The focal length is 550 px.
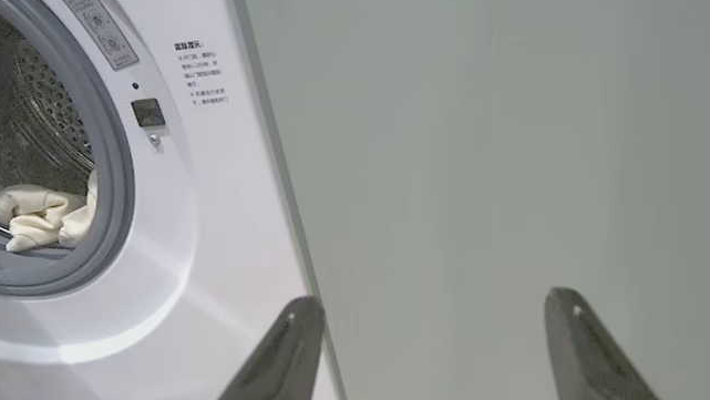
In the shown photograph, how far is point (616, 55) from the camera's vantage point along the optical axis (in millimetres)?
369

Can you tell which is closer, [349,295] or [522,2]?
[522,2]

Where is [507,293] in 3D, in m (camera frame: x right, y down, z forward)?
(0.136, 0.084, 0.470)

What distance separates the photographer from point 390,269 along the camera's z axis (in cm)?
48.0

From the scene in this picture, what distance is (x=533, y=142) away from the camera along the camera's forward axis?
0.406 metres

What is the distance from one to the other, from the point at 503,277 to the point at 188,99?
0.963ft

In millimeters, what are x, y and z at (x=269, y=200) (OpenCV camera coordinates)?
(-70, 1, 468)

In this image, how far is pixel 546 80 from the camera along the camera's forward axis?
0.384m

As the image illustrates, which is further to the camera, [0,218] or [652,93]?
[0,218]

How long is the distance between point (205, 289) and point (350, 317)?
0.448 feet

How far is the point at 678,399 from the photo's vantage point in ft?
1.621

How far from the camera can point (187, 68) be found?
429 millimetres

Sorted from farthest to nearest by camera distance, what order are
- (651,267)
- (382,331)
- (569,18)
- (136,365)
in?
(136,365) → (382,331) → (651,267) → (569,18)

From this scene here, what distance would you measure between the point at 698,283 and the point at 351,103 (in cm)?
33.4

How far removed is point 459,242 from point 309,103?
16.6 cm

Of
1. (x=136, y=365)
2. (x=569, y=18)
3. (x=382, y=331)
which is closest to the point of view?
(x=569, y=18)

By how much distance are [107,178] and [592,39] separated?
0.416 meters

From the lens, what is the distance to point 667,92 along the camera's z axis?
0.372 meters

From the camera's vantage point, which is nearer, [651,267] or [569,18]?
[569,18]

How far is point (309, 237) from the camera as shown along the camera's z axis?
47.8 cm

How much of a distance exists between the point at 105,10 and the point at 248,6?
11.7 centimetres

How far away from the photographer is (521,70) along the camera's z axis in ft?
1.262

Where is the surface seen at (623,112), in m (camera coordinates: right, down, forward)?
(0.198, -0.066, 0.384)
